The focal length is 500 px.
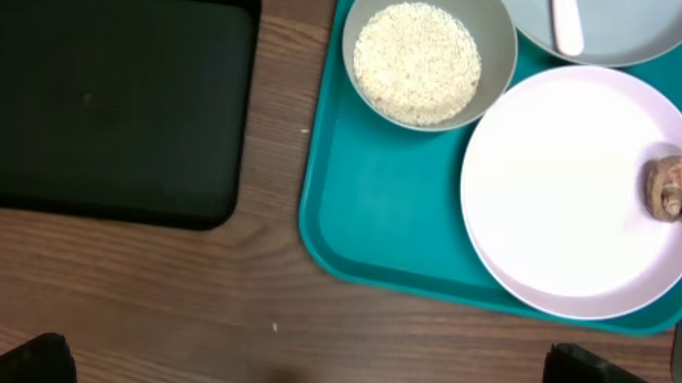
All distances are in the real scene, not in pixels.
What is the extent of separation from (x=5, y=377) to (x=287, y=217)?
1.013 feet

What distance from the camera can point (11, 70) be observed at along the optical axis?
37.0 centimetres

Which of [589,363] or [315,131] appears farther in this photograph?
[315,131]

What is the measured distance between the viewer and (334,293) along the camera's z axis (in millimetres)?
380

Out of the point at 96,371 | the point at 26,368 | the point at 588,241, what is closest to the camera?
the point at 26,368

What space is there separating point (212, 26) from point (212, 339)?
24.2 cm

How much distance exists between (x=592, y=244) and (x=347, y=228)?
0.188m

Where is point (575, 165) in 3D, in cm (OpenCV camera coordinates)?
(18.0, -2.0, 39.2)

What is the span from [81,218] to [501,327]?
1.090 feet

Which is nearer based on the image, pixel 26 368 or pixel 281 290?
pixel 26 368

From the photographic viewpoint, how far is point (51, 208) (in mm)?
365

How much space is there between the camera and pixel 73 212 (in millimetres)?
363

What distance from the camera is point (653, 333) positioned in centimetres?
39.5

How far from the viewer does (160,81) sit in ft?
1.236

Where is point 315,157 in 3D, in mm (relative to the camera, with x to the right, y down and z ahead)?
(-20, -25, 368)

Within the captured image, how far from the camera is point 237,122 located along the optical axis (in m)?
0.380

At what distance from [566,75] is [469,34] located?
0.257 ft

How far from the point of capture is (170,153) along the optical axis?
375 millimetres

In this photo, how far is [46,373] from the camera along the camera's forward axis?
8.3 centimetres

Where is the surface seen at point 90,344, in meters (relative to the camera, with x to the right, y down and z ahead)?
(-0.191, 0.116, 0.366)

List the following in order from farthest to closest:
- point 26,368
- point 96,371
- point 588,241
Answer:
point 588,241, point 96,371, point 26,368

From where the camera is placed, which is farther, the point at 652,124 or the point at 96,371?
the point at 652,124

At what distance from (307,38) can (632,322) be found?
327mm
